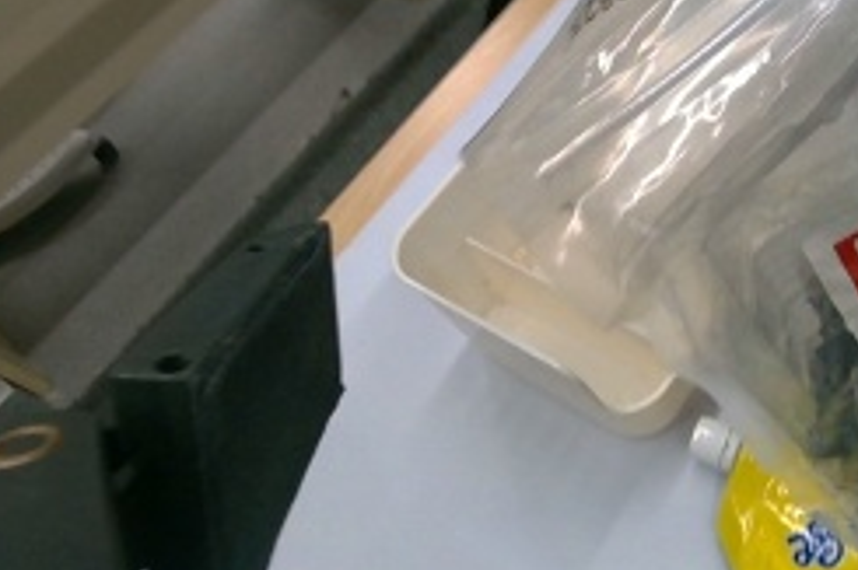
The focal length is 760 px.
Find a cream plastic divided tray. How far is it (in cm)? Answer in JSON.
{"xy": [471, 271], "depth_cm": 40.9}
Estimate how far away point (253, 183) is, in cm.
156.5
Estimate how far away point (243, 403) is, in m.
0.072
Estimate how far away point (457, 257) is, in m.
0.398
